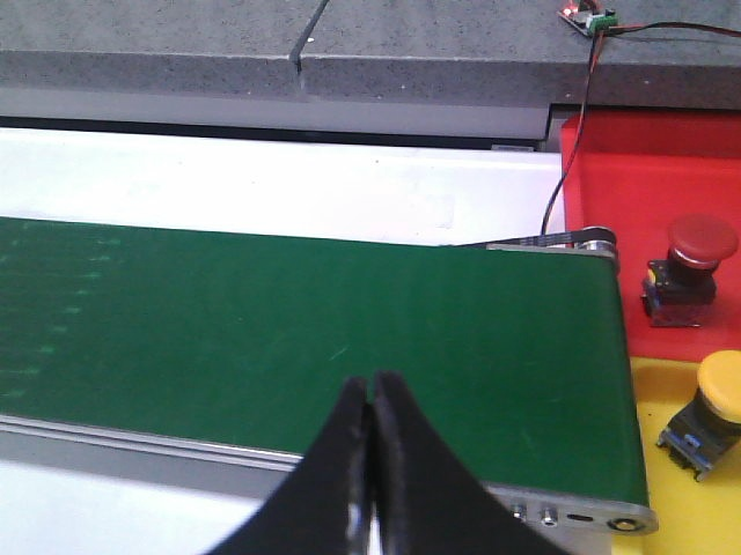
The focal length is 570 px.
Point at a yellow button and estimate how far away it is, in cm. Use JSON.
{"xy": [719, 375], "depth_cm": 28.1}
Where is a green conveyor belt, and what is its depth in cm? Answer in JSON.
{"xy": [225, 338], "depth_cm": 33.5}
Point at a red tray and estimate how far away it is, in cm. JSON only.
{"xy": [650, 168], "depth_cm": 49.6}
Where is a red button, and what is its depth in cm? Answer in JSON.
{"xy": [701, 237], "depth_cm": 34.0}
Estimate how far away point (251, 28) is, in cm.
53.8
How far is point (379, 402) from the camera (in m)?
0.10
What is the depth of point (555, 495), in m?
0.26
